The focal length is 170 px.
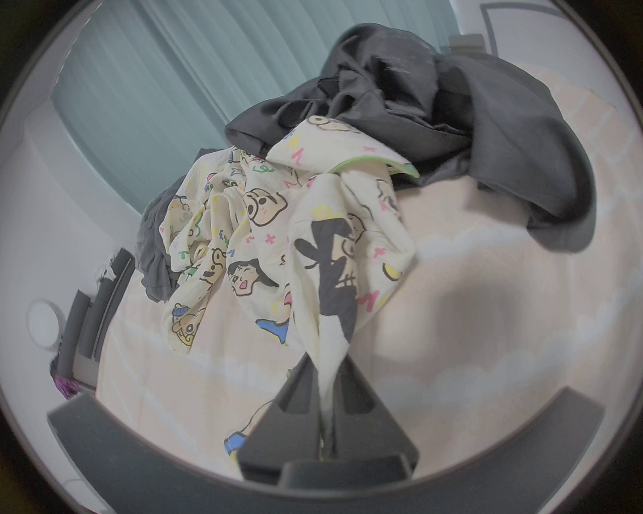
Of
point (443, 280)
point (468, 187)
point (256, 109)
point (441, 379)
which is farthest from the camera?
point (256, 109)

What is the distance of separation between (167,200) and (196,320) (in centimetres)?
16.6

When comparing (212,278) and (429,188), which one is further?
(212,278)

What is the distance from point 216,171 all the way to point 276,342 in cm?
21.0

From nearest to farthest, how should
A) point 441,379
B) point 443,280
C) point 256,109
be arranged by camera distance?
point 441,379 < point 443,280 < point 256,109

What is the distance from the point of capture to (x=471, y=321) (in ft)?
0.195

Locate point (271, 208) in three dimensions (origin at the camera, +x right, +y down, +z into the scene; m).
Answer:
(-0.034, -0.034, 0.115)

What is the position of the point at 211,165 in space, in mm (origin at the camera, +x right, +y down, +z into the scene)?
(-142, -120, 185)

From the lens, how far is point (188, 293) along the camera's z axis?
141mm

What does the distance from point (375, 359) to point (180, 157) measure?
1801 mm

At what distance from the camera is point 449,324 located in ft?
0.210

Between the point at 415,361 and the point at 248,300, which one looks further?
the point at 248,300

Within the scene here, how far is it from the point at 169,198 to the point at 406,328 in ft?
0.953

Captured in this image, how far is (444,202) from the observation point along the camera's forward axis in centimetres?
9.9

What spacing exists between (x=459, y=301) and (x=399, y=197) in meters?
0.083

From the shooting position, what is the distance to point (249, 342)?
102 millimetres

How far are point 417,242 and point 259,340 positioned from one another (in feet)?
0.374

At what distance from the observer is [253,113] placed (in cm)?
13.9

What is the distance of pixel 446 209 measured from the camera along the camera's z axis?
0.096m

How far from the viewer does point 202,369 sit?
10.4 cm

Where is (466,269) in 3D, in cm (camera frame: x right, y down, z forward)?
(7.4, 0.6, 7.2)

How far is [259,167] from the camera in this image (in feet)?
0.479
